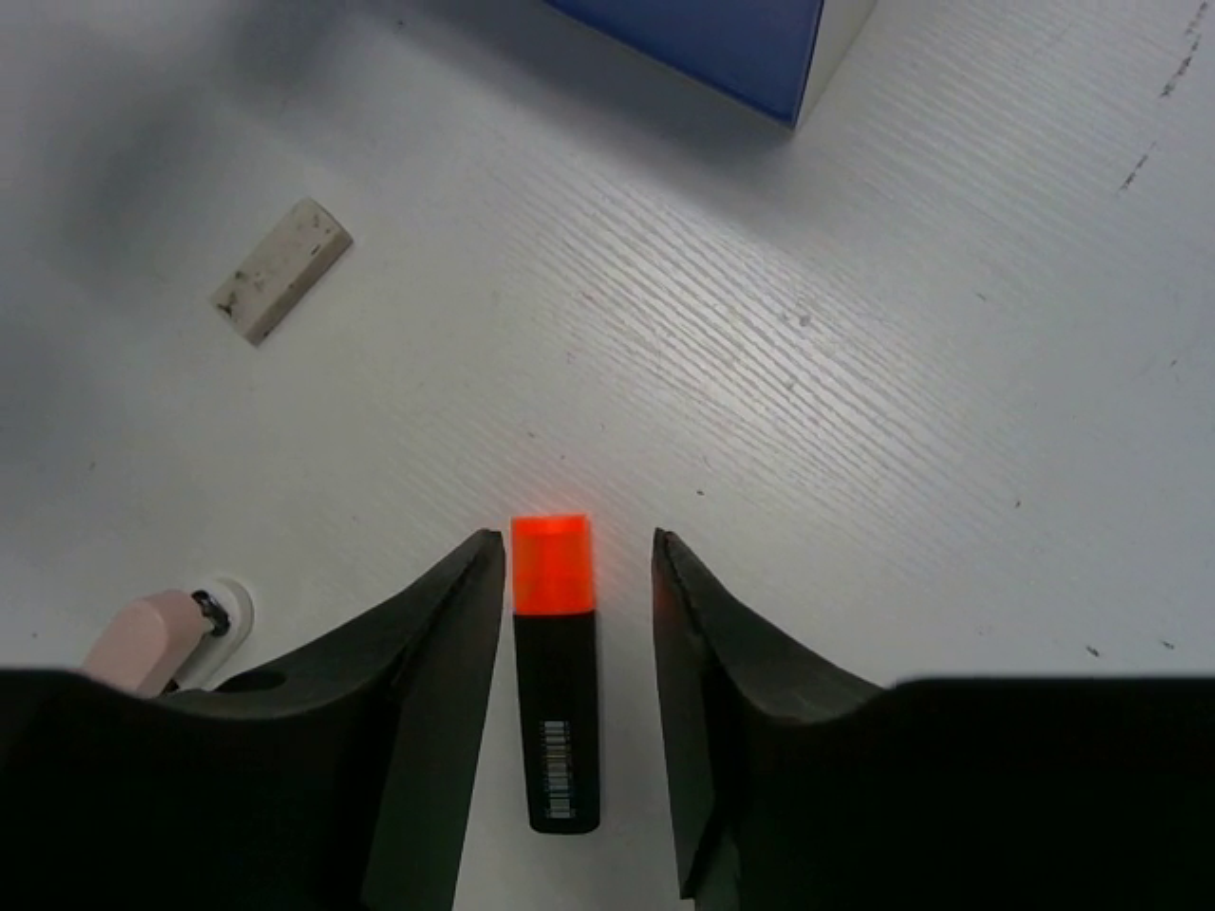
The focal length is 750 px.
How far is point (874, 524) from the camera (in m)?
0.244
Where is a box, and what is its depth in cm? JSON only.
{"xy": [731, 42], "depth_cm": 22.7}
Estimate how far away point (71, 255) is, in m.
0.292
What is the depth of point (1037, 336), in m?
0.240
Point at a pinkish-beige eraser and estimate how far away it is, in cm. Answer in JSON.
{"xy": [154, 640], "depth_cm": 23.4}
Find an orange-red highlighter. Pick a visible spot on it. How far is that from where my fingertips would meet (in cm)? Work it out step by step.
Where the fingertips would meet: pixel (576, 549), depth ≈ 14.9 cm
Orange-red highlighter: pixel (555, 672), depth ≈ 24.2 cm
Forward = object depth − fingertip depth = 24.2 − 14.9 = 9.3 cm
Right of the fingertips ≈ -1.1 cm
Down from the fingertips ≈ 5.1 cm
Distance = √(forward² + right² + down²) = √(9.3² + (-1.1)² + 5.1²) = 10.7 cm
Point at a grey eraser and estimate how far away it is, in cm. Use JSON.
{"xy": [281, 272], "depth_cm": 26.7}
